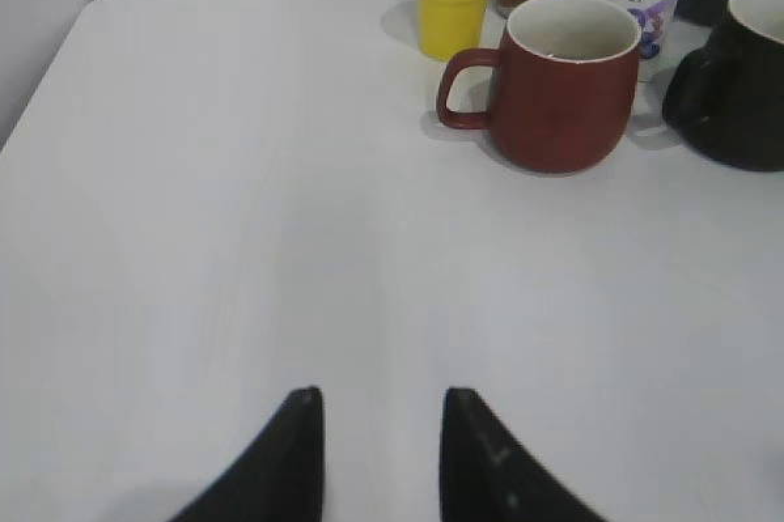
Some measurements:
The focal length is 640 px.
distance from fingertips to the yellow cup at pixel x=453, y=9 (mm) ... 420
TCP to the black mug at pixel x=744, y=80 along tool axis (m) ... 0.291
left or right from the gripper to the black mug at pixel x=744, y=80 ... right
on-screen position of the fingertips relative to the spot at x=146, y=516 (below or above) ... above
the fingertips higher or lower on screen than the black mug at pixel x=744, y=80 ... lower
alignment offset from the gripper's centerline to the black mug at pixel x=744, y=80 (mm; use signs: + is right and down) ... (215, -39)
